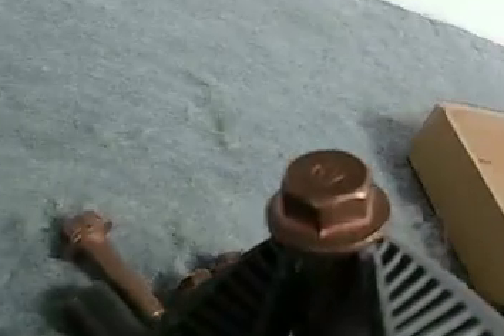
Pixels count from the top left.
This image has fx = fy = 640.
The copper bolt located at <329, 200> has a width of 0.02 metres.
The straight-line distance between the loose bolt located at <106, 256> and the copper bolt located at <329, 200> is 0.15 metres.
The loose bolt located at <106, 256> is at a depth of 0.24 metres.
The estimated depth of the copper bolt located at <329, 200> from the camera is 0.11 metres.
